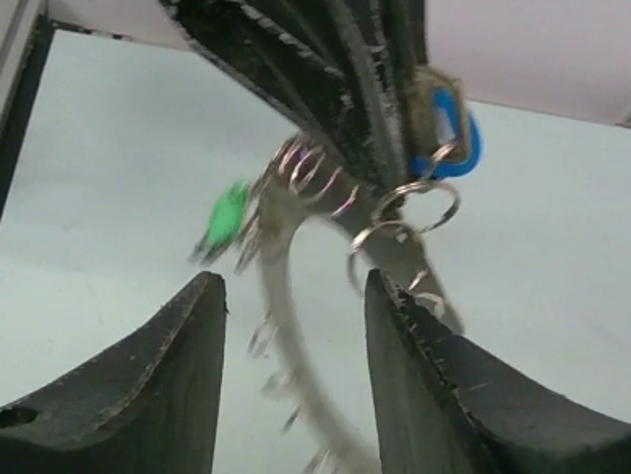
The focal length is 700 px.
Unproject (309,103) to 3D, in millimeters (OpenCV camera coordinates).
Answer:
(-2, -35, 181)

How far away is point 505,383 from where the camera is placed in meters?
0.088

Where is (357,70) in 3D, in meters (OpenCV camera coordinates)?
(0.010, -0.038, 0.159)

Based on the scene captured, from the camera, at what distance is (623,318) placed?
61.3cm

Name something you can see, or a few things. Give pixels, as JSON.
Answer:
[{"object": "keyring", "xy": [279, 301]}]

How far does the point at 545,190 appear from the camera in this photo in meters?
0.701

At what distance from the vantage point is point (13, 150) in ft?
1.818

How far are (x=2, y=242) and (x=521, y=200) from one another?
0.464 metres

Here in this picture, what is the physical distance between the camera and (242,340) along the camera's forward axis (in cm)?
49.3

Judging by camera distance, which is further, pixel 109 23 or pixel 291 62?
pixel 109 23

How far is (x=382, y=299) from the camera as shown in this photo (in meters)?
0.127

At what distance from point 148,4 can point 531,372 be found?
0.518m

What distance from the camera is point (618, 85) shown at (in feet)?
2.813

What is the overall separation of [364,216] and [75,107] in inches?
18.51

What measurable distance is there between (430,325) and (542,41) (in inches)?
30.36

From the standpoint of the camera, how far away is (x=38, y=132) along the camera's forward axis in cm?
56.6

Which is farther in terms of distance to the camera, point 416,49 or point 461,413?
point 416,49

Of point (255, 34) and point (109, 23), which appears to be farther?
point (109, 23)
